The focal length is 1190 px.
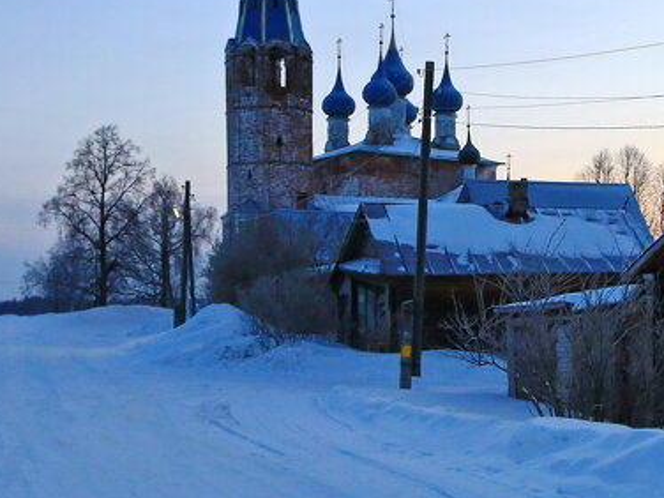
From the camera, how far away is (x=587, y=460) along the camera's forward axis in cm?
1162

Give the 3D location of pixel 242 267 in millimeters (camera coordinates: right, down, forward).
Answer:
(-3453, 809, 50433)

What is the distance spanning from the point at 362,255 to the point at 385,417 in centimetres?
2124

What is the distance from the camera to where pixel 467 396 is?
22.5 meters

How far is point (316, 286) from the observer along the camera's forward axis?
3906 cm

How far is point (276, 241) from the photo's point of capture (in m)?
49.2

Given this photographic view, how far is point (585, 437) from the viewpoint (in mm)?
12433

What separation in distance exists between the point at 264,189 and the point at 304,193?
2.42 meters

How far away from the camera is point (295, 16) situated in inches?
2891

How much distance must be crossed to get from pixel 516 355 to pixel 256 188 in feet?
179

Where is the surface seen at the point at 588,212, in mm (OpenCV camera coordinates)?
(9131, -1329, 41773)

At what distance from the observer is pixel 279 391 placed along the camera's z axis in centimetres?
2498

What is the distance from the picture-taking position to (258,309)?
3844cm

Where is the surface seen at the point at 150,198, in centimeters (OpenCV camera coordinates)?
(-1167, -324, 8421)

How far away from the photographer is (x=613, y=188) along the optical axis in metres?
50.3
